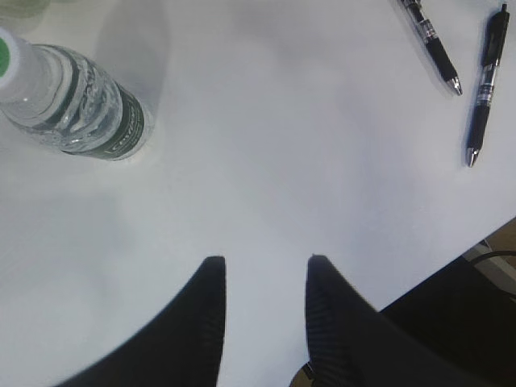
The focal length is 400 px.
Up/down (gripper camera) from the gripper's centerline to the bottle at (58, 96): up
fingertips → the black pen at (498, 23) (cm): 35.5
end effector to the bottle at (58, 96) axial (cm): 11.5
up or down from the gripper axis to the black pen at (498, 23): up
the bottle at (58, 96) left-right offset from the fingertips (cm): left: 11.0
